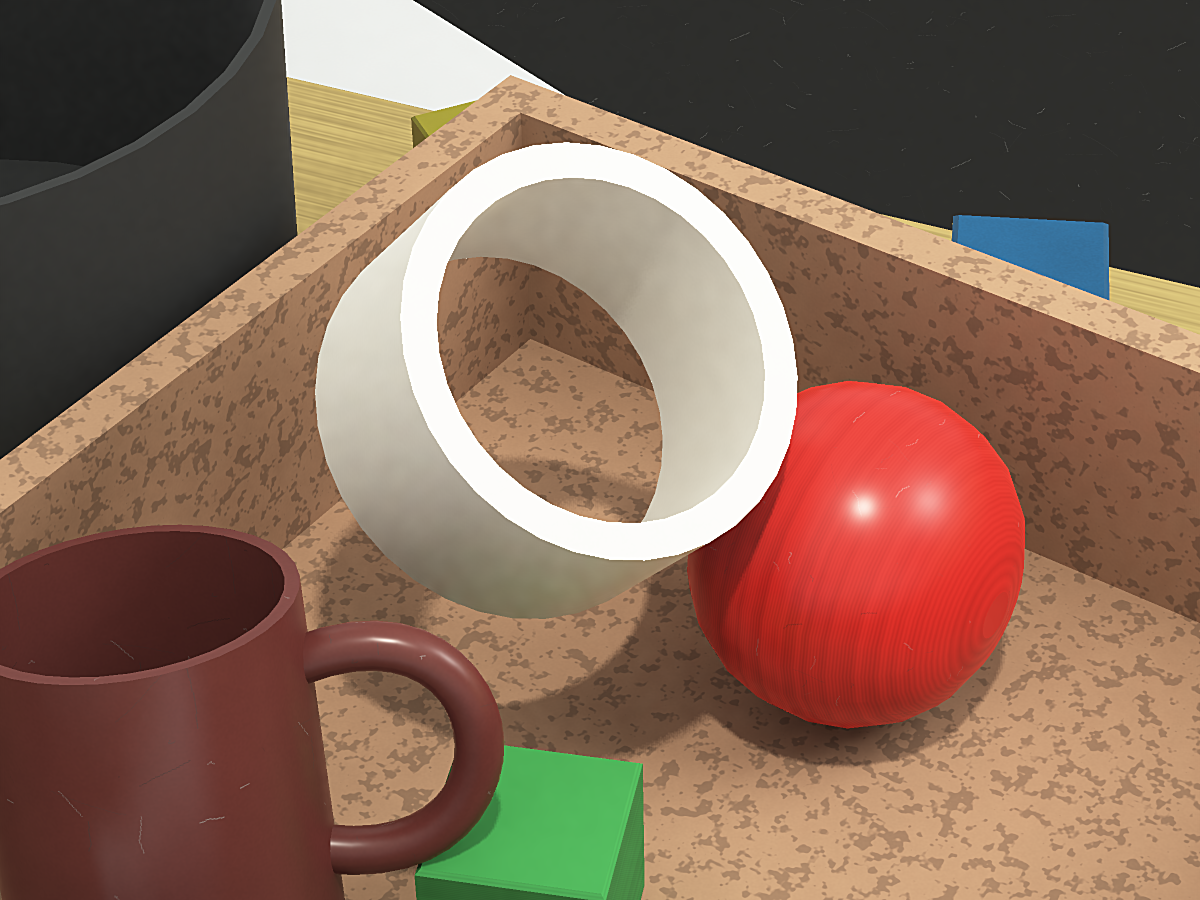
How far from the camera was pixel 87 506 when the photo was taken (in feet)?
2.259

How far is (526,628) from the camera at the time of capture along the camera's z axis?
2.421 ft

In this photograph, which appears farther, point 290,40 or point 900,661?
point 290,40

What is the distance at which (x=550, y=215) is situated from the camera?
2.202 feet

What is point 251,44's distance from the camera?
732 mm

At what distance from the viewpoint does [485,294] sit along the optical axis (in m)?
0.798

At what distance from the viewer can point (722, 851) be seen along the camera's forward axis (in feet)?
2.234

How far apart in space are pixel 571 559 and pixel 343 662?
0.054 m

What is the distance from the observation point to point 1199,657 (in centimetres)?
72.6

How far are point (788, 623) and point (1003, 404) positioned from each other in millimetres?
101

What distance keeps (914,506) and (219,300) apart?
0.570ft

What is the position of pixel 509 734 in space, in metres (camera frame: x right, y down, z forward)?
(-0.021, 0.065, 0.710)

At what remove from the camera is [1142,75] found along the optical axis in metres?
2.632

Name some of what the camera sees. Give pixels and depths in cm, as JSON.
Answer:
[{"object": "mug", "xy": [202, 729], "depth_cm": 58.3}]

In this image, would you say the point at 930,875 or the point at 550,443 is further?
the point at 550,443

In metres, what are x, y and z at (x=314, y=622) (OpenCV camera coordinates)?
(-0.069, 0.041, 0.741)

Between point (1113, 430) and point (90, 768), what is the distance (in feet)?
0.863

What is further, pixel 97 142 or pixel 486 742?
pixel 97 142
